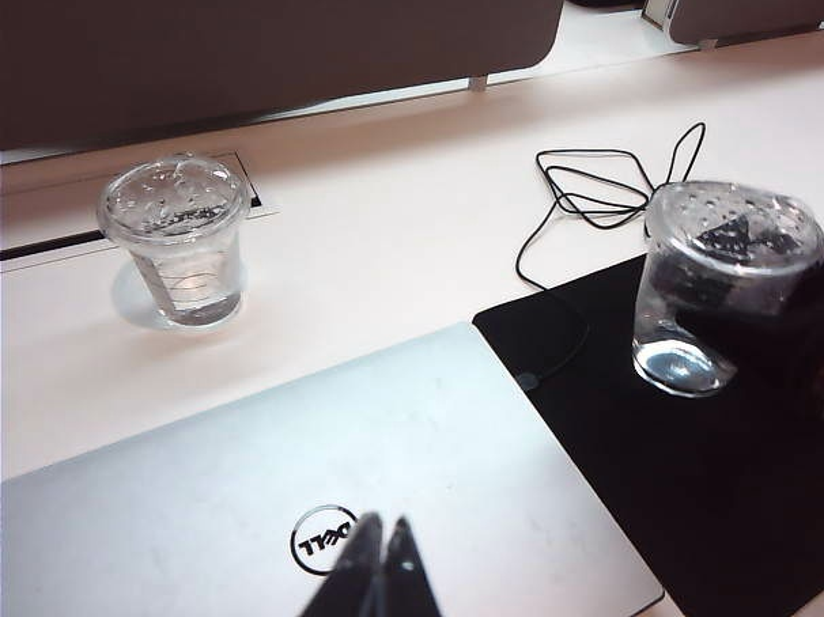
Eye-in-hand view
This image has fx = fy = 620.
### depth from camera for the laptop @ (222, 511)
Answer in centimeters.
36.5 cm.

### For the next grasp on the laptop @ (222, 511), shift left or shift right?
Left.

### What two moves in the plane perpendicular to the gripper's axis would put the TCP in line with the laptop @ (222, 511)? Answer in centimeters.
Left: 12.5 cm and down: 21.0 cm.

